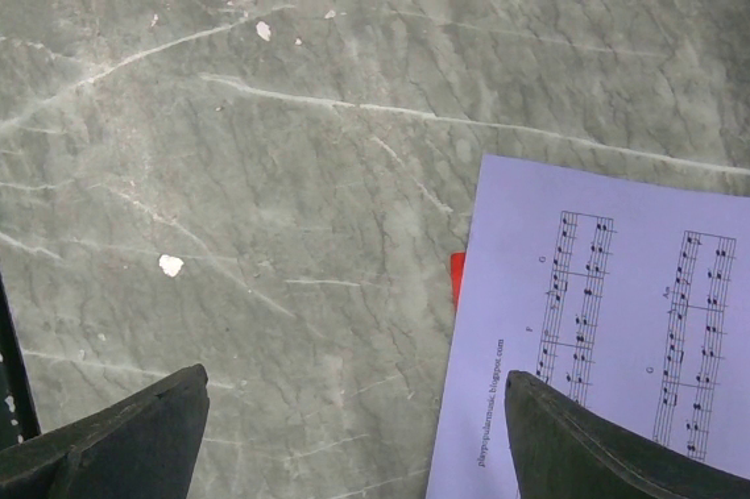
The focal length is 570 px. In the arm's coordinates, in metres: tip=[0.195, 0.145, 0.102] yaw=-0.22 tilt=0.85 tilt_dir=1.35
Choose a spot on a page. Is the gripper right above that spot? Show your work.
Page: pixel (711, 312)
Going straight down, the gripper lands at: (360, 351)
Error right in the image: about 0.148 m
Error up in the image: about 0.017 m
Image right, in the arm's axes = (cos(yaw), sin(yaw)) = (cos(-0.22), sin(-0.22)) = (0.976, -0.218)
Image up, in the arm's axes = (-sin(yaw), cos(yaw)) = (0.218, 0.976)
Move = error right * image right + error up * image up = 0.148 * (0.976, -0.218) + 0.017 * (0.218, 0.976) = (0.148, -0.016) m
New position = tip + move = (0.195, 0.145) + (0.148, -0.016) = (0.343, 0.129) m
Length of the move = sqrt(0.148^2 + (-0.016)^2) = 0.149 m
Lined up (within 0.02 m)? 0.149 >= 0.02, so no
